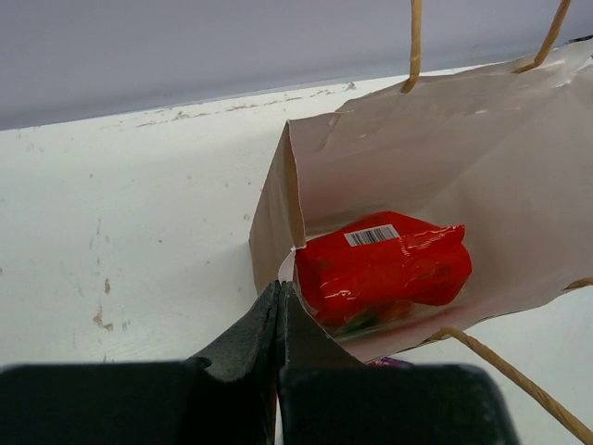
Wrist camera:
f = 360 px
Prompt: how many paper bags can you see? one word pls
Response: One

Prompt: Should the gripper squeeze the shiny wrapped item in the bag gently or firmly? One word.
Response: Gently

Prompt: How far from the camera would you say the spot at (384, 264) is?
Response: 266 millimeters

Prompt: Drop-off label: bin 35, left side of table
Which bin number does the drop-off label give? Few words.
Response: Bin 35

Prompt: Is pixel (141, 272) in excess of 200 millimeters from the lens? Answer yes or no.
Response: Yes

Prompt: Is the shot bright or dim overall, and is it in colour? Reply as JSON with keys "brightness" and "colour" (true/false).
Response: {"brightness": "dim", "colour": true}

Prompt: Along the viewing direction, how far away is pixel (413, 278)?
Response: 267 millimeters

